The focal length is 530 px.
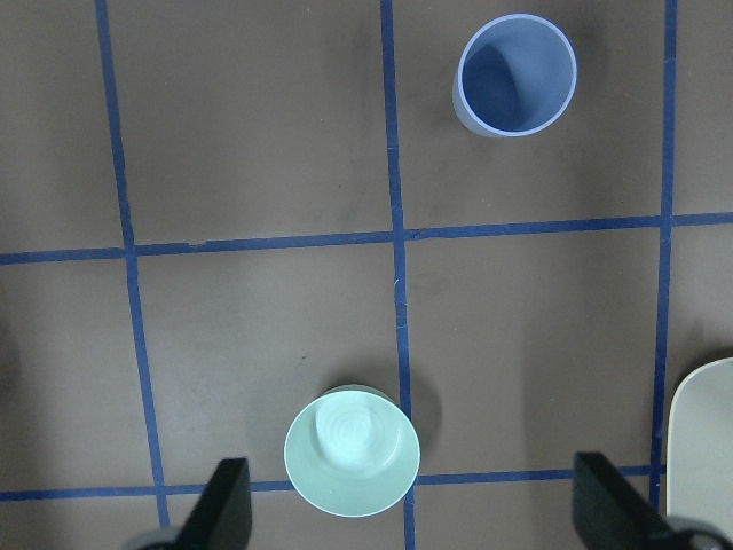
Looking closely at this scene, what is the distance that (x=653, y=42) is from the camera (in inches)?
17.44

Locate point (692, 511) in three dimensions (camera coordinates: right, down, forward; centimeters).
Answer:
(31.1, 22.5, 50.7)

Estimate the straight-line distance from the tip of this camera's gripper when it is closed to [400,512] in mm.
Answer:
406

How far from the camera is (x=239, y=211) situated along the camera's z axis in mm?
477

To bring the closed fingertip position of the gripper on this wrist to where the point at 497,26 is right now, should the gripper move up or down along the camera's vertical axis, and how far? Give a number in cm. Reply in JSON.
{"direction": "up", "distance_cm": 22.7}

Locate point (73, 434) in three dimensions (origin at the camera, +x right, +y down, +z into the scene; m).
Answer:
(-0.288, 0.155, 0.519)

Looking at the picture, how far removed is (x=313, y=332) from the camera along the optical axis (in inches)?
19.49

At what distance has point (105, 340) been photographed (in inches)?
19.75

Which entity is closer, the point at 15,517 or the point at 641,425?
the point at 641,425

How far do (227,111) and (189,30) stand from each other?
0.239 feet

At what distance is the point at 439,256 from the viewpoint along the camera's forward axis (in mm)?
479

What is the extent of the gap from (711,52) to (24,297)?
0.647m

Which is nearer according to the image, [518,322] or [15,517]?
[518,322]

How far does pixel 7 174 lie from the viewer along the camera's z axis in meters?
0.478

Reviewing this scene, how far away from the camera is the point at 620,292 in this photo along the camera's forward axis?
48.1 centimetres

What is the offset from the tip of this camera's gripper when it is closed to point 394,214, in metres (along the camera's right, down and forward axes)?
(0.011, -0.113, 0.314)

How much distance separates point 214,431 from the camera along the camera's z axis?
0.515 meters

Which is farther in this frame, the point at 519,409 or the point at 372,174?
the point at 519,409

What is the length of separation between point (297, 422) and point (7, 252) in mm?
311

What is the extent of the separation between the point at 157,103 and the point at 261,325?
21.6cm

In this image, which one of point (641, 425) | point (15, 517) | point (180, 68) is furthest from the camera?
point (15, 517)

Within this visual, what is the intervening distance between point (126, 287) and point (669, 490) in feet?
1.791

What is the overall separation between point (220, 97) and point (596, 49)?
0.322 metres

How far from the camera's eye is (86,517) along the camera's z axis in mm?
535

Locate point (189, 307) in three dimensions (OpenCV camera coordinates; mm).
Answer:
(-166, 29, 494)

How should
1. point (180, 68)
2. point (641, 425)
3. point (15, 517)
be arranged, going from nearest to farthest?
point (180, 68) → point (641, 425) → point (15, 517)

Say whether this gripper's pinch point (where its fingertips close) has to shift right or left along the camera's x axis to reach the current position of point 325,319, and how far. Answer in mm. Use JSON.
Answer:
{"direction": "left", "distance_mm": 51}
